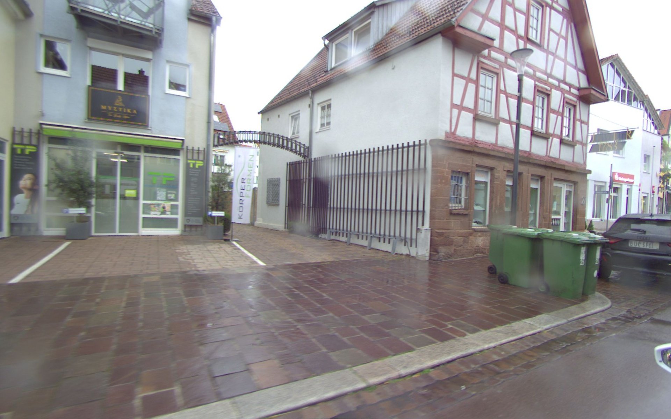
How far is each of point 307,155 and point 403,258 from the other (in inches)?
239

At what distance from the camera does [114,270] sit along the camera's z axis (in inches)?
254

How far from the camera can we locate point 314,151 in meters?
13.6

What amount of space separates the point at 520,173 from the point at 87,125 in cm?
1348

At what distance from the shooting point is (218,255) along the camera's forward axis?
26.9 ft

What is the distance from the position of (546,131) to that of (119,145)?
14.3 m

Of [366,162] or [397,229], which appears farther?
[366,162]

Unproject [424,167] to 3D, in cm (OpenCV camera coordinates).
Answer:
(230, -113, 918)

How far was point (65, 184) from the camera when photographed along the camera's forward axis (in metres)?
9.75

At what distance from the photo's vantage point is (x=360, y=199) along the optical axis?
36.2 ft

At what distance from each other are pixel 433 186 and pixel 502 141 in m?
3.37

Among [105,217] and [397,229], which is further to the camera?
[105,217]

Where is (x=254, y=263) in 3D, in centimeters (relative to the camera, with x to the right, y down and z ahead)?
(-186, 109, 762)

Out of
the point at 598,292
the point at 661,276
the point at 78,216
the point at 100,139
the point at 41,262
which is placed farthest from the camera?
the point at 100,139

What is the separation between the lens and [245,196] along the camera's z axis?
10833 millimetres

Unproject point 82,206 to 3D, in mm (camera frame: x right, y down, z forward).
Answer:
(-7801, -172, 10493)

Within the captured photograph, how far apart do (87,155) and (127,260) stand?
5.25 m

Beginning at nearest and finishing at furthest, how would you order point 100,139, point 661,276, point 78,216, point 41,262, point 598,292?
1. point 598,292
2. point 41,262
3. point 661,276
4. point 78,216
5. point 100,139

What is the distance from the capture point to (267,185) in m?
16.7

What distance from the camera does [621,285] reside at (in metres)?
7.15

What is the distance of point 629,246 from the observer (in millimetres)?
7265

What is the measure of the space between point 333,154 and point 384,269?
4.35 m

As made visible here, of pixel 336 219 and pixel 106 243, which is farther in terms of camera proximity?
pixel 336 219
